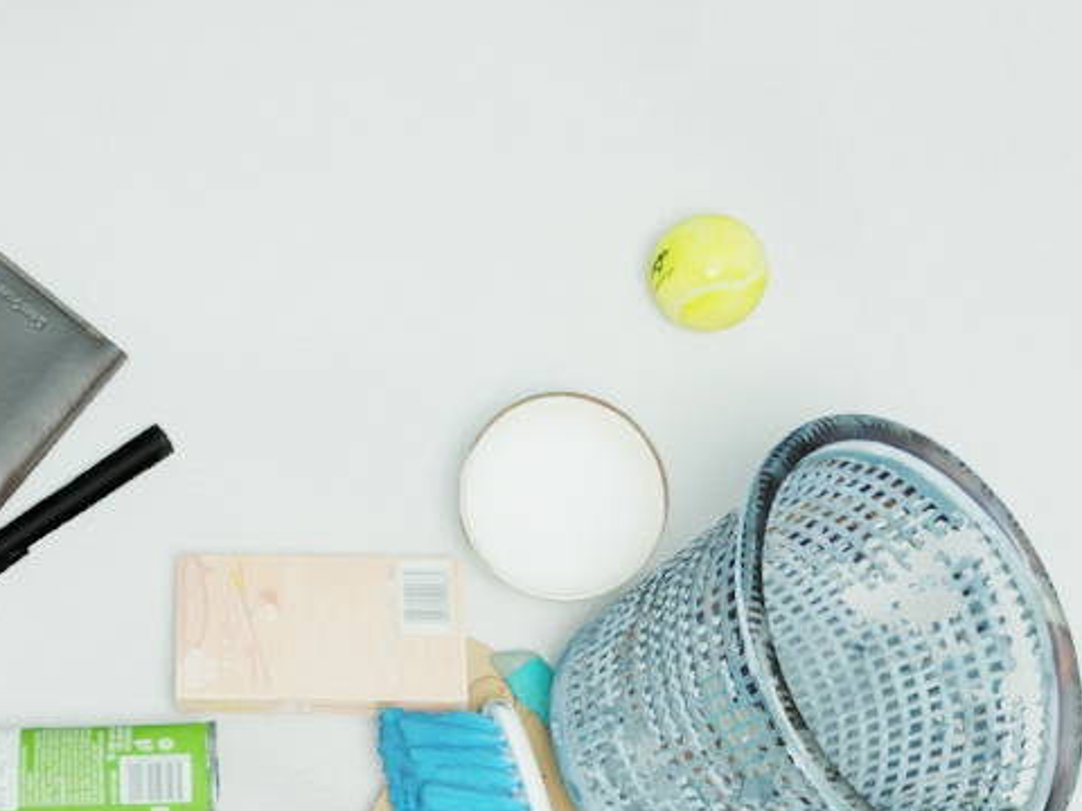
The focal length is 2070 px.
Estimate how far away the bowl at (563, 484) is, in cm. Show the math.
Endpoints: (457, 497), (669, 497)
Actual span ≈ 11.5 cm
Span in the image = 669 - 457 = 212 px
Distance from the camera = focal length × actual span / span in the image = 2070 × 11.5 / 212 = 112.3 cm
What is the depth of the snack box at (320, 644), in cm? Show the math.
Endpoints: (173, 636), (466, 636)
Actual span ≈ 15.9 cm
Span in the image = 466 - 173 = 293 px
Distance from the camera = focal length × actual span / span in the image = 2070 × 15.9 / 293 = 112.3 cm
